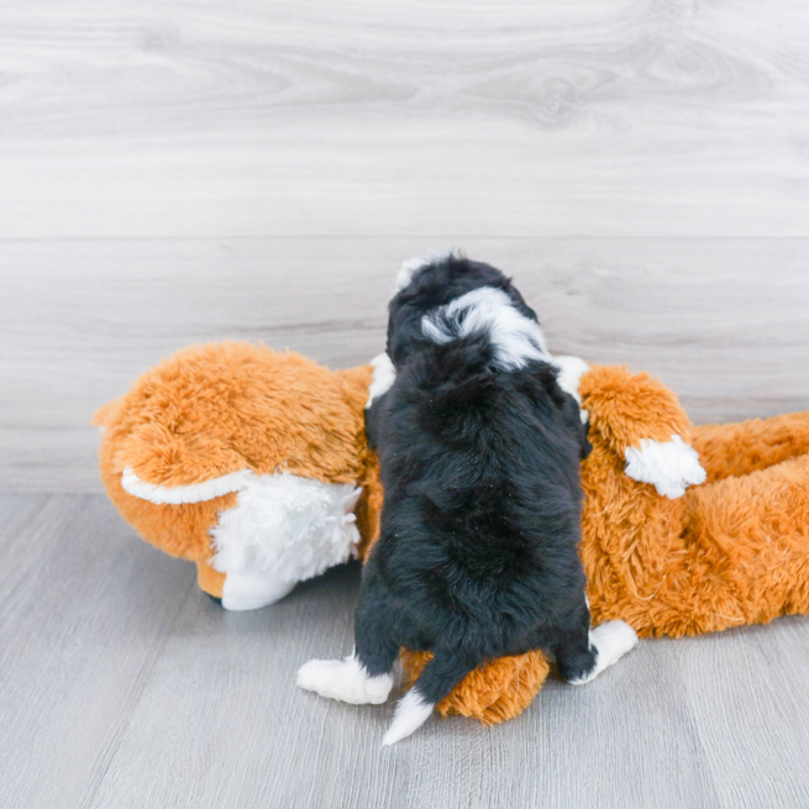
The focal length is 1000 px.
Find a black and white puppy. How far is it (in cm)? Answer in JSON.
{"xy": [468, 499], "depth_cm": 58.9}
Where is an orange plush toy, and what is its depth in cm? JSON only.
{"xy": [644, 507], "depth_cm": 68.0}
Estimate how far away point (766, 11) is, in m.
0.737
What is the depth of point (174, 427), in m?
0.663
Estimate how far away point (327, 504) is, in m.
0.698
